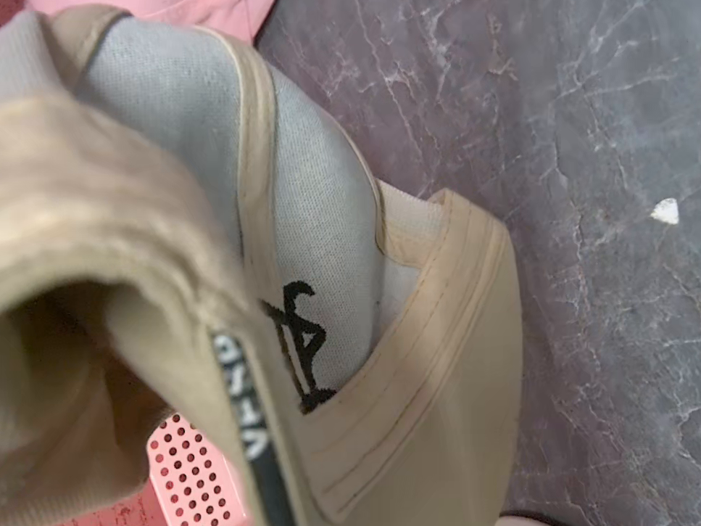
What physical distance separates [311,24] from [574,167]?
0.539ft

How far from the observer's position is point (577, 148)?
0.20 metres

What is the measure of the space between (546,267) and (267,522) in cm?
18.6

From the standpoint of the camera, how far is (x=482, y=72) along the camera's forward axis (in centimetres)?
22.3

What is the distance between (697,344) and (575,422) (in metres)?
0.06

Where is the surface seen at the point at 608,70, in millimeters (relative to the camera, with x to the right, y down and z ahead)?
(90, -62, 189)

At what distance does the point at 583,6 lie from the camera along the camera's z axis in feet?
0.63

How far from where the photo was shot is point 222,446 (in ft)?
0.23

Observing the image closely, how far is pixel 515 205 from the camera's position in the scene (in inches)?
8.82

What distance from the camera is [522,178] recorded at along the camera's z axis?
219 millimetres

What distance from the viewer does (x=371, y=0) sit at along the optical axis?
256mm

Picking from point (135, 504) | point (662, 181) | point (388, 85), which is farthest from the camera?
point (135, 504)

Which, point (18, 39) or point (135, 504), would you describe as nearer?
point (18, 39)

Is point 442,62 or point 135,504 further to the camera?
point 135,504

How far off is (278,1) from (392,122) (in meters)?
0.11

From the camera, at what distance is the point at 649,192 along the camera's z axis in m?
0.19

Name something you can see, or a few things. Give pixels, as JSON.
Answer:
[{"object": "lettered band", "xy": [267, 484]}]

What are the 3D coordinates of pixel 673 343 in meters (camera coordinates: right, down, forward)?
(0.120, 0.029, 0.189)
